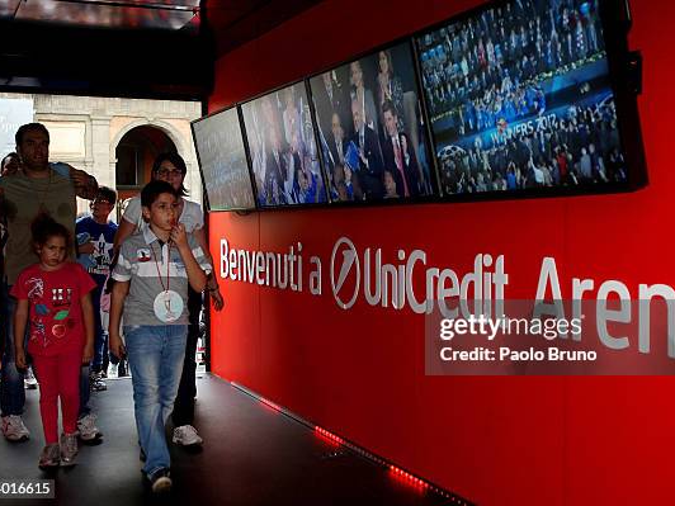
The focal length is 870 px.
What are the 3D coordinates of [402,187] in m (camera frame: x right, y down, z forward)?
(0.31, -0.31, 4.11)

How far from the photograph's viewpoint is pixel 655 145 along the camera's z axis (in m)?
2.88

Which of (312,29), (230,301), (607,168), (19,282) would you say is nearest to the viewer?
(607,168)

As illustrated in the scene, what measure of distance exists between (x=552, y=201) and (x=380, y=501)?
1.63 metres

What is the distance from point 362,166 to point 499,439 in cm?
157

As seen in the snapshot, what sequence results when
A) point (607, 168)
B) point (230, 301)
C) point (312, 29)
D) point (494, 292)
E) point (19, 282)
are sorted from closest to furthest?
point (607, 168) → point (494, 292) → point (19, 282) → point (312, 29) → point (230, 301)

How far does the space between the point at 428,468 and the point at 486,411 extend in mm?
594

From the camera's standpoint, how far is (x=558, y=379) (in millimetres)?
3360

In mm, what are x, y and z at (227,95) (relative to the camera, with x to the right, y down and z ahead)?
(-867, -1243, 6886)

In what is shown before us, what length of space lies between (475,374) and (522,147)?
1140 millimetres

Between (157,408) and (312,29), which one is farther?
(312,29)

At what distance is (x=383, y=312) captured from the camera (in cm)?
456

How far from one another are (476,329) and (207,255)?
60.7 inches

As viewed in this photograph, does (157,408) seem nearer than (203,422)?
Yes

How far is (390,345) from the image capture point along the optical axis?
451 cm

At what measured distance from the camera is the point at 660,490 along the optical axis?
290cm

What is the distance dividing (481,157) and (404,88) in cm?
63

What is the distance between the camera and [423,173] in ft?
12.8

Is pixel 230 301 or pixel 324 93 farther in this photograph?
pixel 230 301

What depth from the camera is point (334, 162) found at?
187 inches

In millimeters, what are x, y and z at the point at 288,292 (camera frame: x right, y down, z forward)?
(-326, 263, 5816)

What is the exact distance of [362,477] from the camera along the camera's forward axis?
4.39 m

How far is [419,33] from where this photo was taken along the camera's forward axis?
3605mm
